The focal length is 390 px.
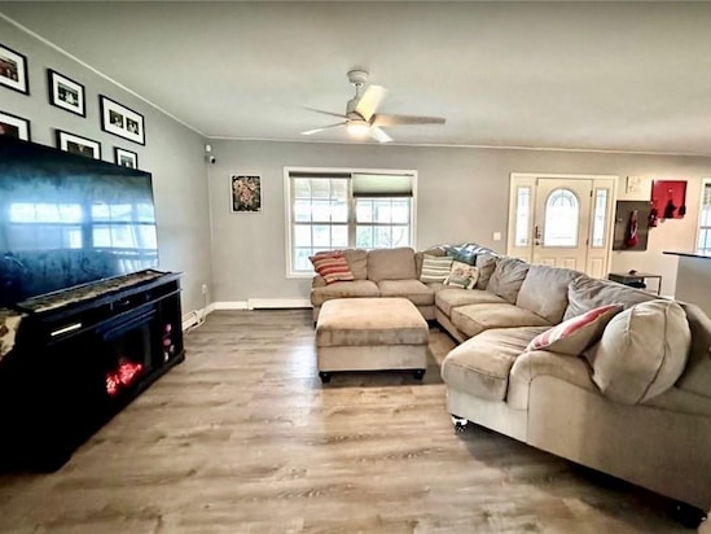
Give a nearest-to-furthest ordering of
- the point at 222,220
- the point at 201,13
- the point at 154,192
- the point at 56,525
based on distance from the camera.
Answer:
1. the point at 56,525
2. the point at 201,13
3. the point at 154,192
4. the point at 222,220

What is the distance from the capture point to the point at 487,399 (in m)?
2.17

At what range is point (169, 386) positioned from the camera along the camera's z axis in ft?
10.1

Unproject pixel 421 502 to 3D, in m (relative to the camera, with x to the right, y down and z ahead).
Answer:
(0.32, 1.11, 1.82)

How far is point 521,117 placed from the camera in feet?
13.4

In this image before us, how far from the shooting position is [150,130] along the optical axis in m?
3.95

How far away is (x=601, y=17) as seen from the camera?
6.77ft

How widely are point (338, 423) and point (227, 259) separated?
3.73 metres

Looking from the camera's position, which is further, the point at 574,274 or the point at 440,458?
the point at 574,274

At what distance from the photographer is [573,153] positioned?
579 centimetres

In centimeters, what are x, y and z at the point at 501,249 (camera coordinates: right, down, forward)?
(231, -27, 596)

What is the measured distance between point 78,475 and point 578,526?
8.06 ft

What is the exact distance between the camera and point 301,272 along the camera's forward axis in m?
5.73

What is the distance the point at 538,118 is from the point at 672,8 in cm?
220

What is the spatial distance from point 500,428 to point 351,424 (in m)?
0.91

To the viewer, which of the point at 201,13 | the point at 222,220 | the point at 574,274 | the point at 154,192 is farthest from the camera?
the point at 222,220

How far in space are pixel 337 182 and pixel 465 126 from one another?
1974 mm

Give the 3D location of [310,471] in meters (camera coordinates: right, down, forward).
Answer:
(-0.23, 1.07, 2.05)

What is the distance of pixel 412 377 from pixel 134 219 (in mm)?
2511

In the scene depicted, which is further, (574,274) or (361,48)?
(574,274)

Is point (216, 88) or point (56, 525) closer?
point (56, 525)

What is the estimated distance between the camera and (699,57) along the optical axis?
98.8 inches

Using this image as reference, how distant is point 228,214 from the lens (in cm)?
556
